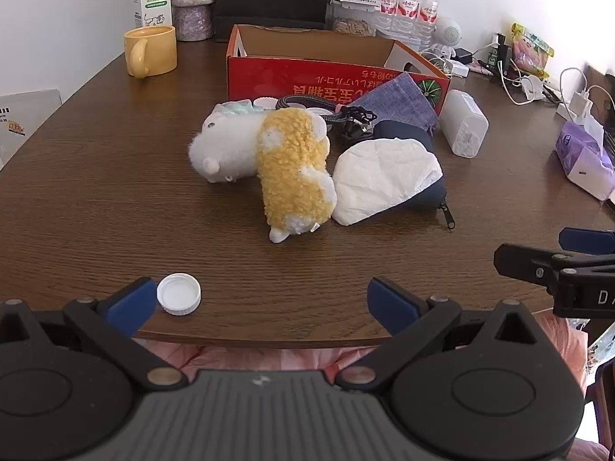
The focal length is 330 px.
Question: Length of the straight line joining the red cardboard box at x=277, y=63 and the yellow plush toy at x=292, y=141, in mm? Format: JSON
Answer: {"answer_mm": 202}

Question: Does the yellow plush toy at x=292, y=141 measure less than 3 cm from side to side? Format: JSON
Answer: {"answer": false}

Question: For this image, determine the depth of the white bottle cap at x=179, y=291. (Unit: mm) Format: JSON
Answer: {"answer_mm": 215}

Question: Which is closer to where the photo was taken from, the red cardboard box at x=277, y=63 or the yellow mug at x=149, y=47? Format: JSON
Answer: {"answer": "red cardboard box"}

